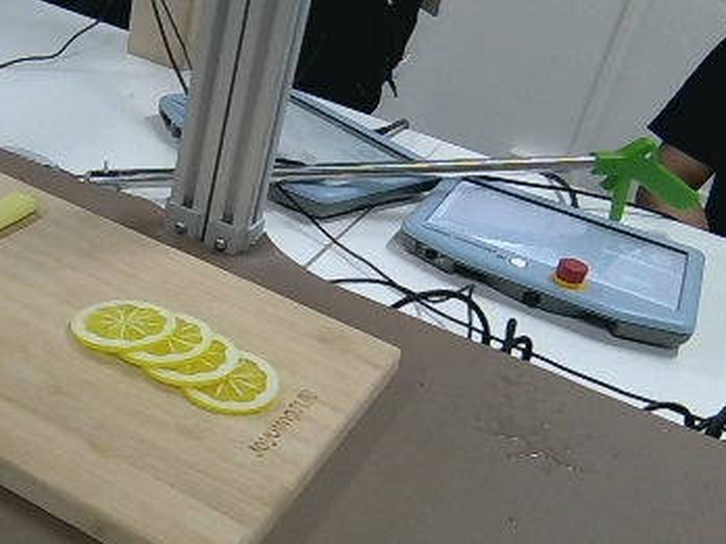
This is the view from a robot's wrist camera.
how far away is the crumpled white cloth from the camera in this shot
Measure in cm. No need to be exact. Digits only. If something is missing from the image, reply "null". null
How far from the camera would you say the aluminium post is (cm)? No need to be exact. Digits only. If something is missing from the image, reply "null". 62
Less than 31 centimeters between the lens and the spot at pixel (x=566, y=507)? nope
